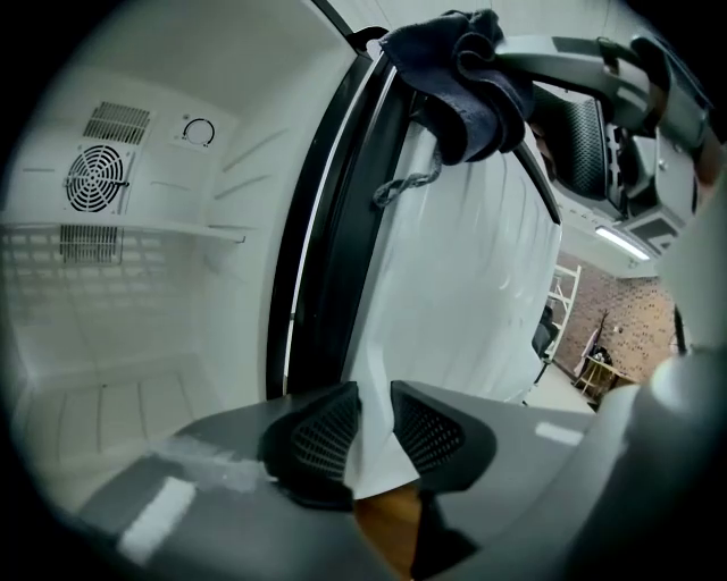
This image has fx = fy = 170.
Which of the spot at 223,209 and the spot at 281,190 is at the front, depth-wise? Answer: the spot at 281,190
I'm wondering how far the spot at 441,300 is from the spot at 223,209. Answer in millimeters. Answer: 243 mm
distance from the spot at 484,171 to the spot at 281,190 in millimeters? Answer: 196 mm
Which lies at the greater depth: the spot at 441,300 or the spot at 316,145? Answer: the spot at 441,300
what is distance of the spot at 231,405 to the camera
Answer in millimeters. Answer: 157 mm
